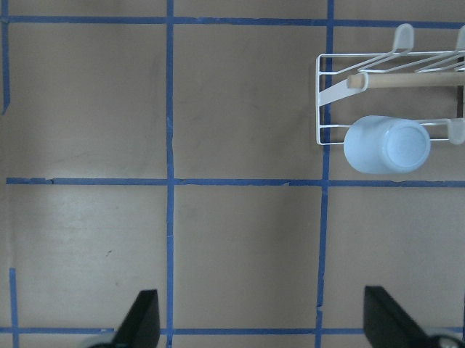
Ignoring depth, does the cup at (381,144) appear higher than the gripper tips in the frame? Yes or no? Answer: Yes.
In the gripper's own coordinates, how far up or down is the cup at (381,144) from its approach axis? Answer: Up: 6.6 centimeters.
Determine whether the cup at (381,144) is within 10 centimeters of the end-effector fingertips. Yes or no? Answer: No.
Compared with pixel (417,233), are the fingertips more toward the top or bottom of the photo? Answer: Bottom.
